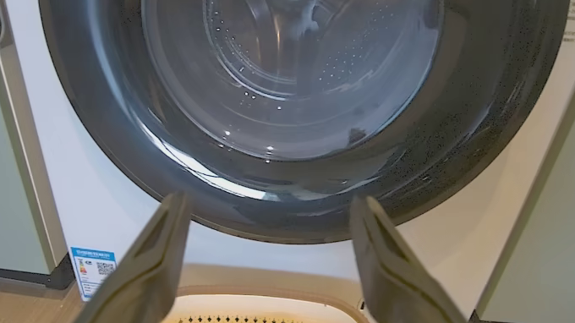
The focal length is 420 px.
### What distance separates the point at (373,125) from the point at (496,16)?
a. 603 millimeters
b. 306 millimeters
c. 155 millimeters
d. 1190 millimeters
c.

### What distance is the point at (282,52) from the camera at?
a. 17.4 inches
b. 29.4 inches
a.

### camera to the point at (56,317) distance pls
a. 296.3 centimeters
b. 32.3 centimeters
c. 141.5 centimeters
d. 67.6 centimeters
d.

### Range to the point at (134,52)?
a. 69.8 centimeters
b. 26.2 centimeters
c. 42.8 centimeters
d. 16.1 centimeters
c.

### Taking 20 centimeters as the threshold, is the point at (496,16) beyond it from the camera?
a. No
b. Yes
b.

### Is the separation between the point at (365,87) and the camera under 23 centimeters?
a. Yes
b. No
b.

